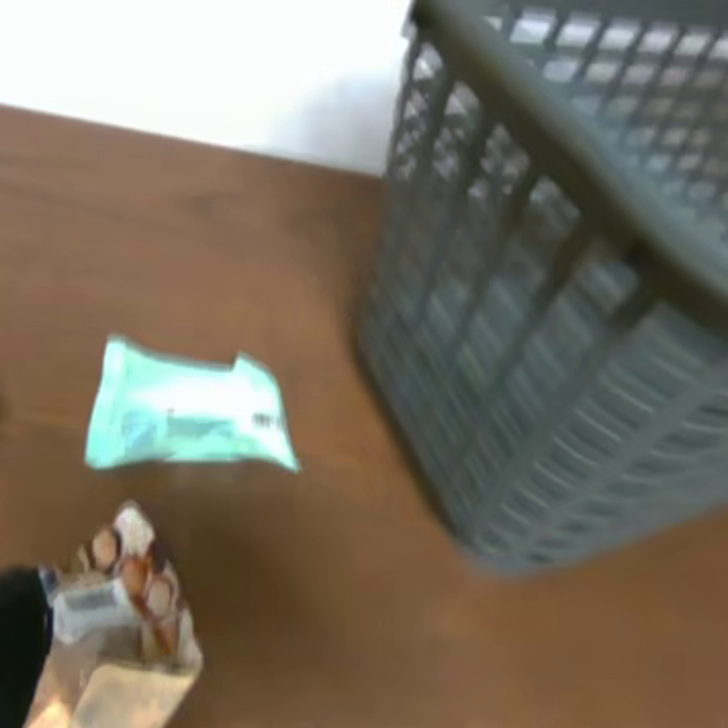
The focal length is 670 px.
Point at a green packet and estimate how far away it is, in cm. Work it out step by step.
Position in the image: (183, 410)
Endpoints: (97, 401), (281, 405)
Size in the image = √((281 - 97)² + (405 - 401)²) = 184 px
Actual size ≈ 10.8 cm
Distance = focal length · actual size / size in the image = 670 · 10.8 / 184 = 39.3 cm
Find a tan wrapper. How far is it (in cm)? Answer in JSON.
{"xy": [123, 663], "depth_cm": 27.4}
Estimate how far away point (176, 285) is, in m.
0.508
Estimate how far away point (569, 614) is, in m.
0.409
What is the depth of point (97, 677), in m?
0.266
